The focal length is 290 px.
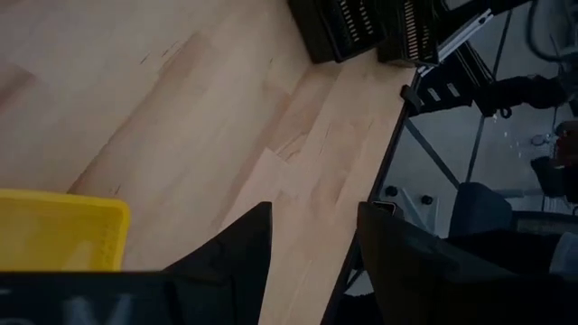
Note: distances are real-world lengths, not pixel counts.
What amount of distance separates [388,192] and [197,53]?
65.59 inches

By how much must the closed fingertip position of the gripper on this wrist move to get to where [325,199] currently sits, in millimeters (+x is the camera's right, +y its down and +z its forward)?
(39, 30, 306)

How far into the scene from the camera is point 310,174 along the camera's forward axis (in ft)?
1.322

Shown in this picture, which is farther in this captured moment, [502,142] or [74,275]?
[502,142]

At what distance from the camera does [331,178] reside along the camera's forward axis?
1.394 ft

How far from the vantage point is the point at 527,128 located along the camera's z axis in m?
3.384

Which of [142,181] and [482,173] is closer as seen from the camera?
[142,181]

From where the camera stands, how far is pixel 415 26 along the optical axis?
0.542 meters

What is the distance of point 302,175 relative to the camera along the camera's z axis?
1.295 feet

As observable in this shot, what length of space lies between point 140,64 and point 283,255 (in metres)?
0.268

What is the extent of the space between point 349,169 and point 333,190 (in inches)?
1.81

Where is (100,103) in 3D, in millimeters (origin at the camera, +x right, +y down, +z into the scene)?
(-175, -57, 266)

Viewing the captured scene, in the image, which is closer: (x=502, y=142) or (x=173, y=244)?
(x=173, y=244)

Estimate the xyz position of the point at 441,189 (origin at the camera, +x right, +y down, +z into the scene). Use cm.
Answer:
(114.8, 18.2, 222.5)

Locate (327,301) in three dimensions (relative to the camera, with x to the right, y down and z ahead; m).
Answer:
(0.051, 0.190, 0.408)

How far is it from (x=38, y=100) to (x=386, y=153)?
1.495ft

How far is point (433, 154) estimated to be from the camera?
7.237 feet

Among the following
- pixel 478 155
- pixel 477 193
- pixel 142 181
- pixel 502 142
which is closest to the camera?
pixel 142 181

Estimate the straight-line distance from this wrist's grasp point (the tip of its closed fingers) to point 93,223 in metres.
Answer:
0.228

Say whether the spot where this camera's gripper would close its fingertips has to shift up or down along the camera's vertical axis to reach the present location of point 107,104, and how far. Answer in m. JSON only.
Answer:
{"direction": "up", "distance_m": 0.076}

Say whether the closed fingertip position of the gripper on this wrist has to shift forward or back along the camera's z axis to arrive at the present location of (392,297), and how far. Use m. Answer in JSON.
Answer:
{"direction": "back", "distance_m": 0.032}

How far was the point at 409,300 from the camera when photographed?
70 millimetres

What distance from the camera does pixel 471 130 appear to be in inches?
102.12

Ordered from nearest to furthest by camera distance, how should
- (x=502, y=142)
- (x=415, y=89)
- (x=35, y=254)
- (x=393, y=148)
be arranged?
(x=35, y=254) < (x=393, y=148) < (x=415, y=89) < (x=502, y=142)

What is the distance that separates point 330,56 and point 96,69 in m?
0.283

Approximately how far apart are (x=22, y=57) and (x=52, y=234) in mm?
147

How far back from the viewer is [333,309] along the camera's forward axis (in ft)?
1.340
